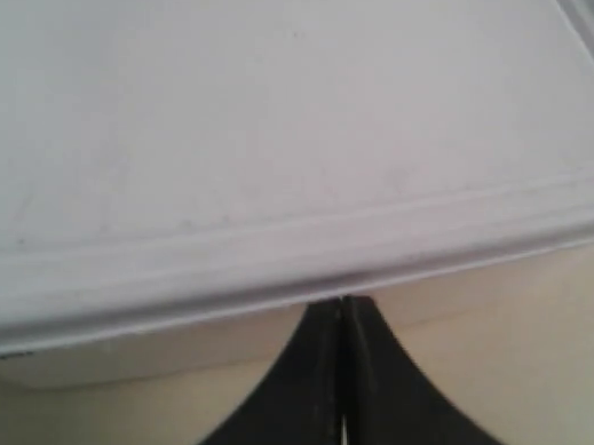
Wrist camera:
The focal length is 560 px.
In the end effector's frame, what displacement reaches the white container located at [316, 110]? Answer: Looks like 0.6cm left, 4.3cm up and 2.9cm forward.
